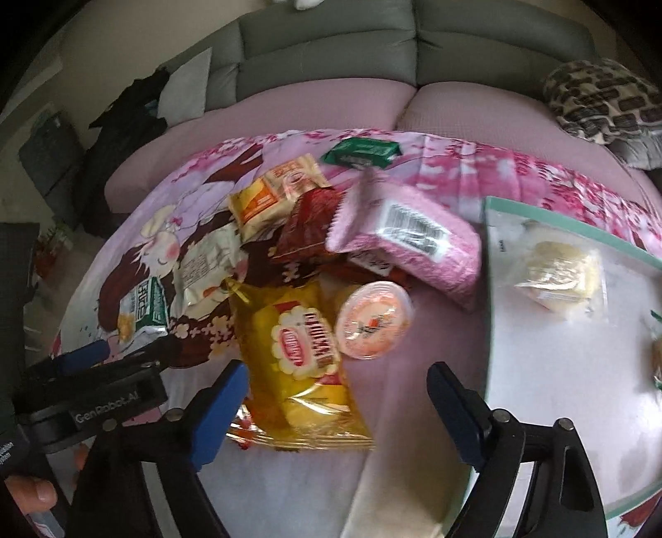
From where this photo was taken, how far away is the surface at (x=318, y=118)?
42.2 cm

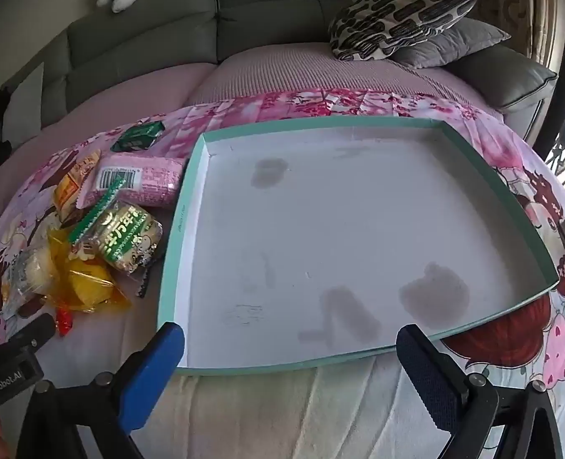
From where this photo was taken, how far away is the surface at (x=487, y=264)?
15.4 cm

